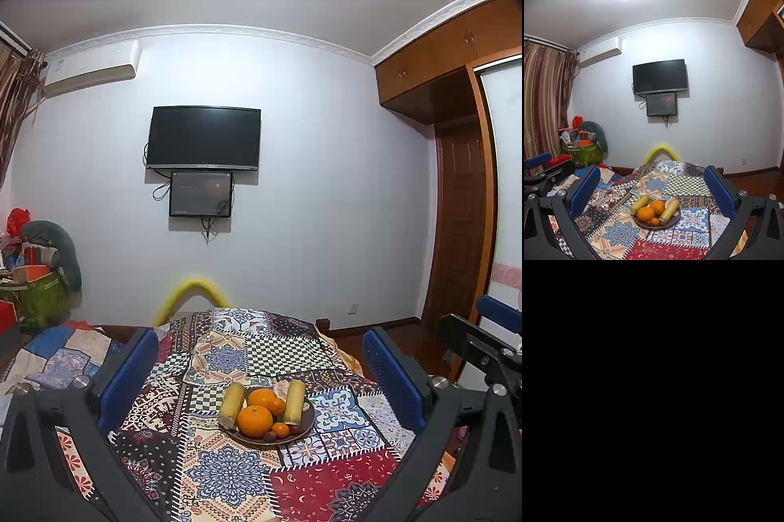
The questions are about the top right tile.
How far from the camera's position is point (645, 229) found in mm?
342

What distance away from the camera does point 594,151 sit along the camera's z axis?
1.726m

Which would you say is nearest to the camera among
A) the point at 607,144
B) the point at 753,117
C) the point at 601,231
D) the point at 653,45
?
the point at 601,231

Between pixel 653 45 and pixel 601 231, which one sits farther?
pixel 653 45

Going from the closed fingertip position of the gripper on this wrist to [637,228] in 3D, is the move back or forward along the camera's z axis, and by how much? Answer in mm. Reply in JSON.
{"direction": "forward", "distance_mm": 215}

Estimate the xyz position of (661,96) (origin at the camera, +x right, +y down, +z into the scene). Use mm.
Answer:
(97, -429, 1549)

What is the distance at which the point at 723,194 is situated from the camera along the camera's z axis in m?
0.079

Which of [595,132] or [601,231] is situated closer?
[601,231]

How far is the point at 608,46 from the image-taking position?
1.553 meters

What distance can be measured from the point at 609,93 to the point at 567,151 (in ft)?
3.682

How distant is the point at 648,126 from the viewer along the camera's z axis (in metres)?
1.714

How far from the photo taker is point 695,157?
1.623 m

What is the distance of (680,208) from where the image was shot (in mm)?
454

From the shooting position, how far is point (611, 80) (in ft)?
5.767

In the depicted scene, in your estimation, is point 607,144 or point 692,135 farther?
point 607,144

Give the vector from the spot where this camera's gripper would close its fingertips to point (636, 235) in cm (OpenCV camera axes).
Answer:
(-5.8, 32.0, 18.0)

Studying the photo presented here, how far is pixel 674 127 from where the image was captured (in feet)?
5.375

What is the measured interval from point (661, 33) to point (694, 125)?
1.486 meters

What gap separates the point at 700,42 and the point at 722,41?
371 millimetres

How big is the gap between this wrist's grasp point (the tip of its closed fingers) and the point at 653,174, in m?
0.681

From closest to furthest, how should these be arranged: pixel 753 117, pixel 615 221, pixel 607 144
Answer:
pixel 615 221 → pixel 753 117 → pixel 607 144

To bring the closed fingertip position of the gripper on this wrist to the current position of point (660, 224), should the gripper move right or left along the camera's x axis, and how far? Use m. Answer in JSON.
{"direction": "right", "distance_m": 0.027}

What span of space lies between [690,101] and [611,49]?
142.8 cm

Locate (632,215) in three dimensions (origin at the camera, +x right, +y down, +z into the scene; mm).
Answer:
(-84, 342, 403)

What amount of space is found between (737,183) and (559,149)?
2.772 metres

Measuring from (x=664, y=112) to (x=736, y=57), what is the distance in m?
1.397

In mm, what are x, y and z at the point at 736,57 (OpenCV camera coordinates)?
(1207, -1060, 1275)
